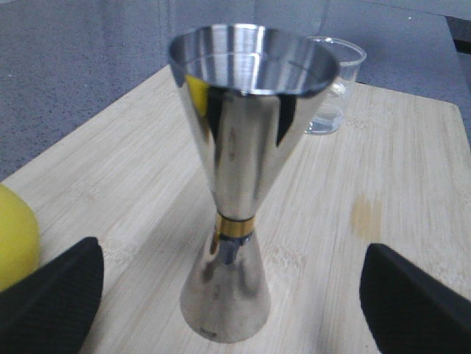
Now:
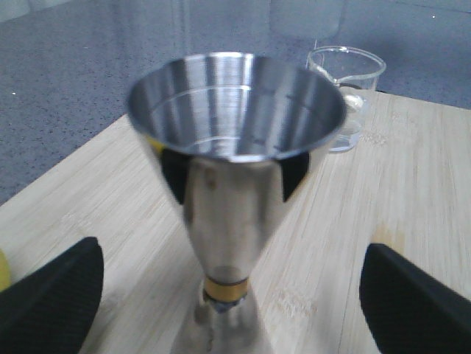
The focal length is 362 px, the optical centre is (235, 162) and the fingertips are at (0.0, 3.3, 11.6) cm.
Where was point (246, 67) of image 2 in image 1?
[259, 37]
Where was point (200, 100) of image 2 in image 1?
[221, 64]
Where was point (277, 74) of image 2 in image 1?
[283, 43]
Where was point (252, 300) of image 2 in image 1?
[255, 241]
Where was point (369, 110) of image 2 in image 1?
[350, 99]
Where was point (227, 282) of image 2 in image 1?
[237, 218]
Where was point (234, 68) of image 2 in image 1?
[249, 38]
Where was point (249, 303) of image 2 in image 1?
[253, 244]
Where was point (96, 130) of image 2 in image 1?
[93, 111]
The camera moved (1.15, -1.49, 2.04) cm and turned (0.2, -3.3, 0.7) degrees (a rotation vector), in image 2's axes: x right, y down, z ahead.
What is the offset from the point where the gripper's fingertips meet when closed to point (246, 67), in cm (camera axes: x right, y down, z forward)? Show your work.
Same point in image 1: (259, 37)
Lens distortion: small
Without the rotation = (259, 37) rotated by (-0.2, 3.3, -0.7) degrees = (278, 37)
Disparity in x = 278 - 246 = 32 px
Pixels from centre = 278 - 235 = 43 px
Depth = (focal length * move right - pixels from centre * move ahead) / disparity = (362 * 1.15 - 43 * 2.04) / 32 = (416.3 - 87.72) / 32 = 328.58 / 32 = 10.3 cm
Right of the camera = (x - centre x) * depth / focal length = (246 - 235) * 10.3 / 362 = 0.3 cm
Down from the camera = (y - centre y) * depth / focal length = (67 - 162) * 10.3 / 362 = -2.7 cm
Offset = (right, down, depth) - fingertips = (0.3, -2.7, 10.3) - (0.0, 3.3, 11.6) = (0.3, -6.0, -1.3) cm
If I closed now, would that point be between the fingertips? no
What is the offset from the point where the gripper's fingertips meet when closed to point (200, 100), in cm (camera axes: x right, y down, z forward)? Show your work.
Same point in image 1: (221, 64)
Lens distortion: small
Without the rotation = (221, 64) rotated by (-0.2, 3.3, -0.7) degrees = (241, 65)
Disparity in x = 241 - 200 = 41 px
Pixels from centre = 241 - 235 = 6 px
Depth = (focal length * move right - pixels from centre * move ahead) / disparity = (362 * 1.15 - 6 * 2.04) / 41 = (416.3 - 12.24) / 41 = 404.06 / 41 = 9.9 cm
Right of the camera = (x - centre x) * depth / focal length = (200 - 235) * 9.9 / 362 = -1.0 cm
Down from the camera = (y - centre y) * depth / focal length = (100 - 162) * 9.9 / 362 = -1.7 cm
Offset = (right, down, depth) - fingertips = (-1.0, -1.7, 9.9) - (0.0, 3.3, 11.6) = (-1.0, -5.0, -1.7) cm
If I closed now, would that point be between the fingertips? no
